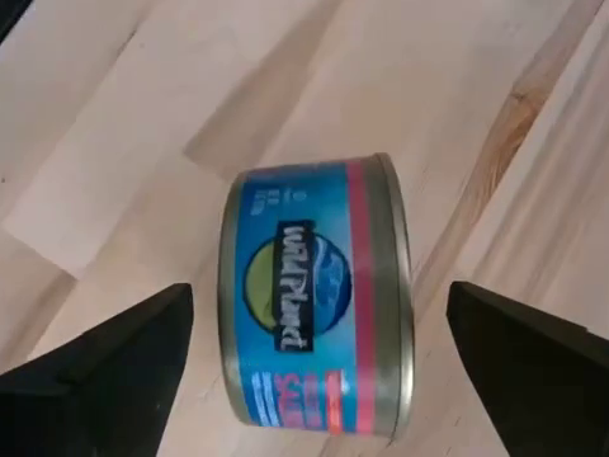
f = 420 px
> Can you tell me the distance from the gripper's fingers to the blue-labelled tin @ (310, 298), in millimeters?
16
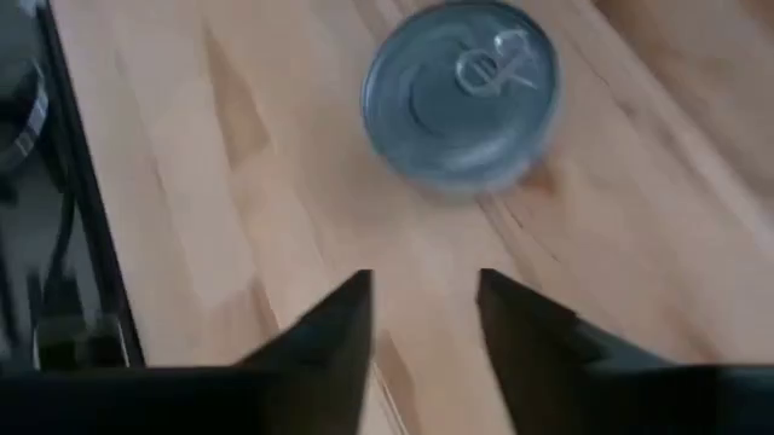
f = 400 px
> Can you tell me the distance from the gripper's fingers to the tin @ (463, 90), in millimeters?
100
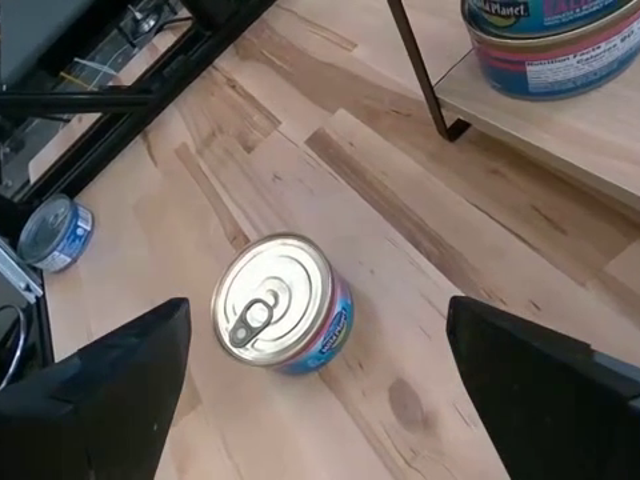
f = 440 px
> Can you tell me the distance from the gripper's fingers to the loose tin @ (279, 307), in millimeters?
144
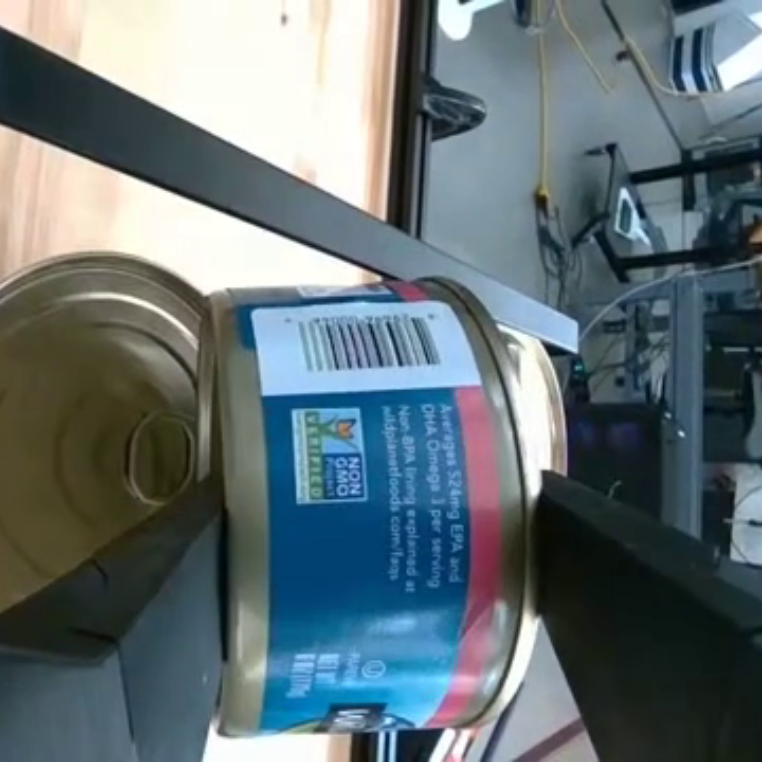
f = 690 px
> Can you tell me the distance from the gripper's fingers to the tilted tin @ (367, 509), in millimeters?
17
